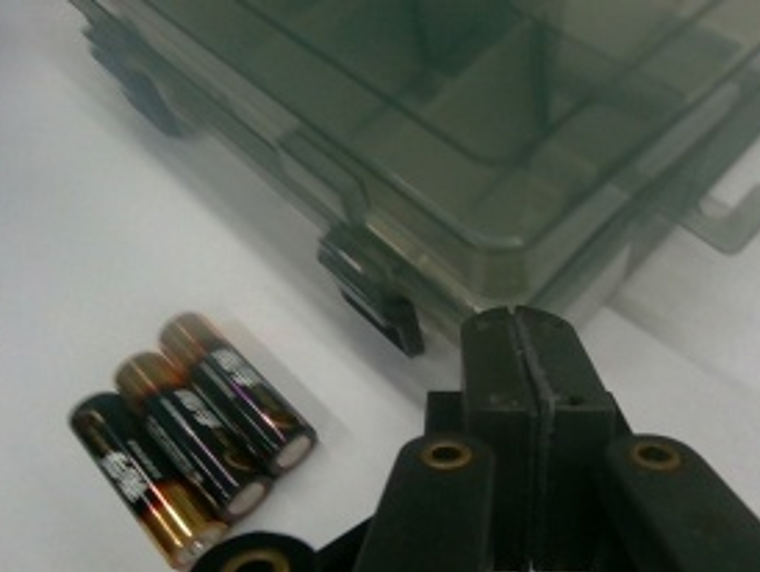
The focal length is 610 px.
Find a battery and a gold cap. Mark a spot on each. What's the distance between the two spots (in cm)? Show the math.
Battery: pixel (181, 526), depth ≈ 13.2 cm
Gold cap: pixel (190, 334), depth ≈ 15.3 cm
Difference across the image ≈ 4.3 cm
Depth difference = 15.3 - 13.2 = 2.1 cm
Distance = √(difference across the image² + depth difference²) = √(4.3² + 2.1²) = 4.8 cm
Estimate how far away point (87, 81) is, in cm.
22.4
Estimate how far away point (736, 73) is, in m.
0.12
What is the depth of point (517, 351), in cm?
9.0
